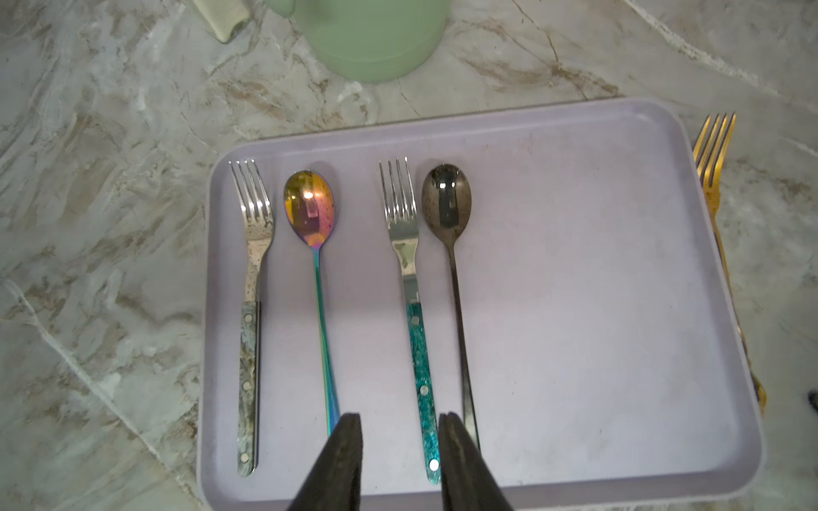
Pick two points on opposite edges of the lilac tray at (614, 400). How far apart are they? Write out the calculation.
Physical size ≈ 39.1 cm
Opposite edges: (205, 325), (728, 295)
Size in pixels = √((728 − 205)² + (325 − 295)²) = 524 px
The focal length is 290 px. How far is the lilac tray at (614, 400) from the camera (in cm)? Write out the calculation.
Distance = focal length × physical size ÷ size in pixels = 290 × 39.1 ÷ 524 = 21.6 cm
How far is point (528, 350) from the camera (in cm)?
21.0
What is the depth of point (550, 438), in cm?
20.0
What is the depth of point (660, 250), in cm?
21.6
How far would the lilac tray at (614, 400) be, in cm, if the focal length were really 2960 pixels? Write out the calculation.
Distance = focal length × physical size ÷ size in pixels = 2960 × 39.1 ÷ 524 = 220.9 cm
